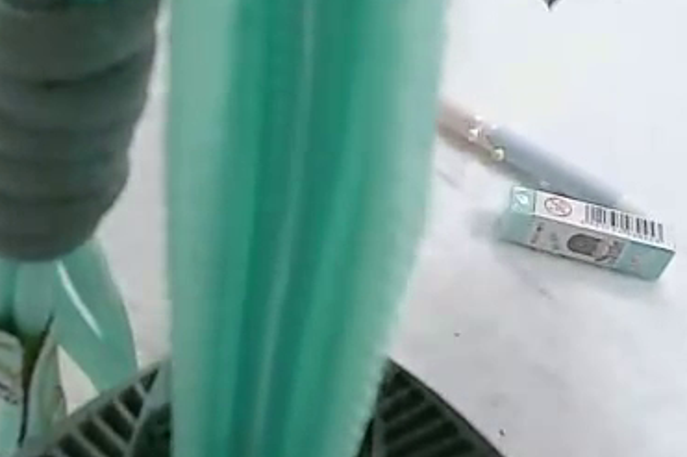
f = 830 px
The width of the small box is 2.1 cm.
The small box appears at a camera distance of 31.2 cm.
